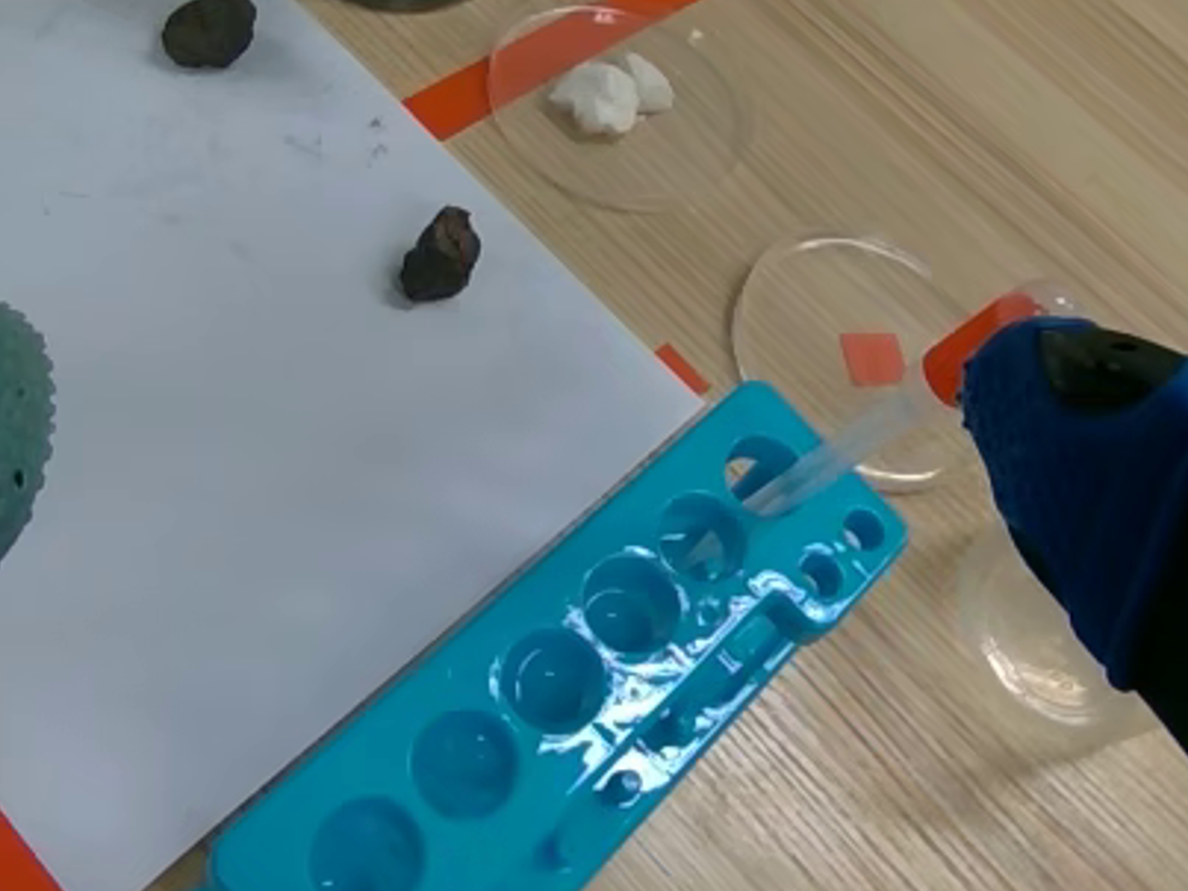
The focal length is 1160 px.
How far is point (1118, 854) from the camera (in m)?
0.306
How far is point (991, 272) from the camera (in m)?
0.403
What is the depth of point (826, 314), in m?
0.373
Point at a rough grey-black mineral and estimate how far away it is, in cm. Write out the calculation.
Pixel: (210, 30)
Edges: (163, 26), (252, 26)
Size in pixels = 252 - 163 = 89 px
Real size ≈ 2.5 cm
Distance = focal length × real size / size in pixels = 1160 × 2.5 / 89 = 32.6 cm
